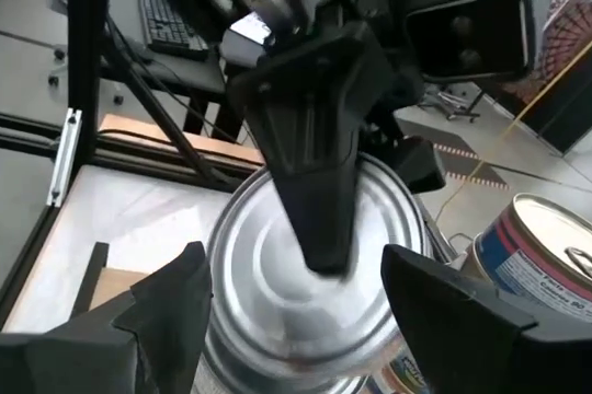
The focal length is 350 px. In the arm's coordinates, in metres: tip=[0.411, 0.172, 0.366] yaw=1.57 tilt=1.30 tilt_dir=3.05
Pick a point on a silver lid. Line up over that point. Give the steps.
Silver lid: pixel (255, 263)
Spot straight below the gripper: (273, 317)
Error right in the image ≈ -0.008 m
Error up in the image ≈ 0.022 m
Image right, in the arm's axes = (cos(yaw), sin(yaw)) = (cos(1.57), sin(1.57)) = (0.001, 1.000)
Image up, in the arm's axes = (-sin(yaw), cos(yaw)) = (-1.000, 0.001)
Move = error right × image right + error up × image up = -0.008 × (0.001, 1.000) + 0.022 × (-1.000, 0.001) = (-0.022, -0.008) m
New position = tip + move = (0.411, 0.172) + (-0.022, -0.008) = (0.389, 0.164) m
Distance to move = √((-0.022)² + (-0.008)²) = 0.023 m
Lined up before moving (within 0.02 m)? 0.023 ≥ 0.02, so no
